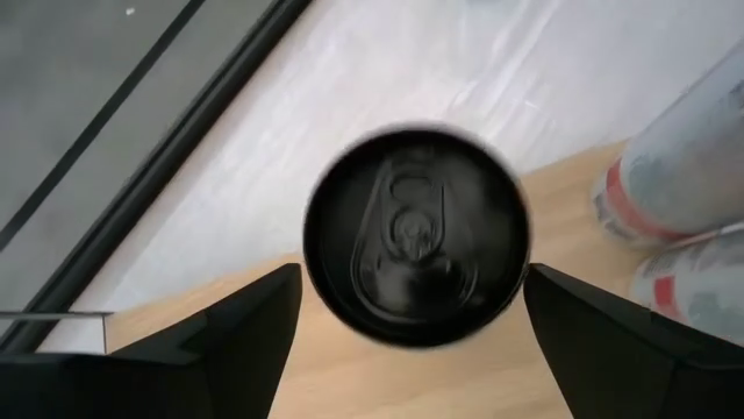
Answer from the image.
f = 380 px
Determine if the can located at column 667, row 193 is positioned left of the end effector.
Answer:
no
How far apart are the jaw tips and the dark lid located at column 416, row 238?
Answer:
It's 2.4 centimeters.
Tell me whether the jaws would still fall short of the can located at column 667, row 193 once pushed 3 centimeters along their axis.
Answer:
yes
